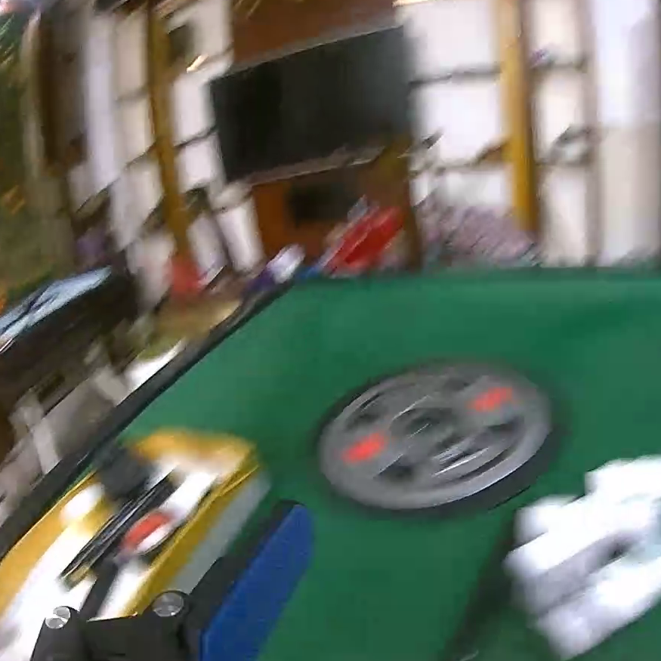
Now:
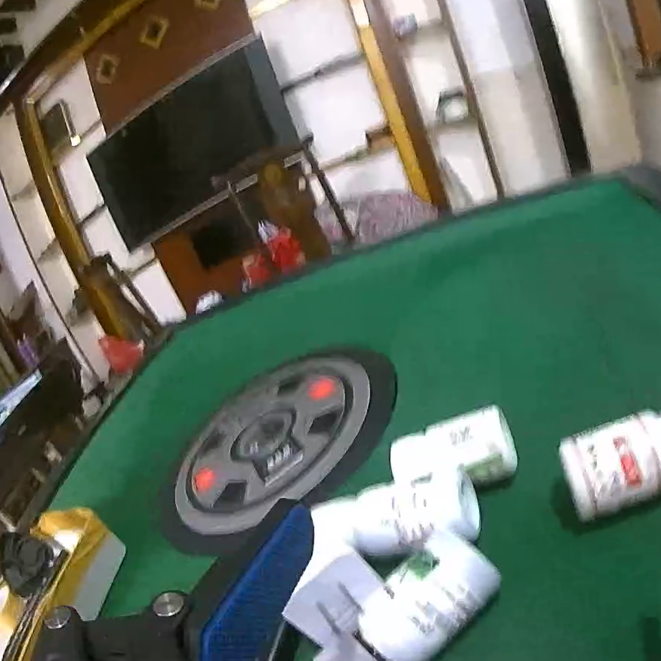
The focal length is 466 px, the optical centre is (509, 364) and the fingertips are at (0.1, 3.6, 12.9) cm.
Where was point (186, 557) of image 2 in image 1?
[340, 517]
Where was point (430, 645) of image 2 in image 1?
[587, 640]
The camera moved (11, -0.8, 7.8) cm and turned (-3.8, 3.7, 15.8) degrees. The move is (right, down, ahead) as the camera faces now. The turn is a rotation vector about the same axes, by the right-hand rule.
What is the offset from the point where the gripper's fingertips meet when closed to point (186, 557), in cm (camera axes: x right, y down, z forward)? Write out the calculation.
In image 1: (340, 517)
Lens distortion: too large to triangulate
Depth by eye ≈ 23.5 cm
Right of the camera ≈ -21.5 cm
Down from the camera ≈ 12.8 cm
Offset = (right, down, depth) − fingertips = (-21.5, 12.8, 23.5) − (0.1, 3.6, 12.9) = (-21.6, 9.2, 10.6) cm
Between the fingers? no
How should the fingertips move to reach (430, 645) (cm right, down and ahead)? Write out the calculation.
In image 1: (587, 640)
Lens distortion: too large to triangulate
Depth by eye ≈ 14.7 cm
Right of the camera ≈ -2.9 cm
Down from the camera ≈ 10.3 cm
Offset = (right, down, depth) − fingertips = (-2.9, 10.3, 14.7) − (0.1, 3.6, 12.9) = (-3.0, 6.7, 1.8) cm
Between the fingers? no
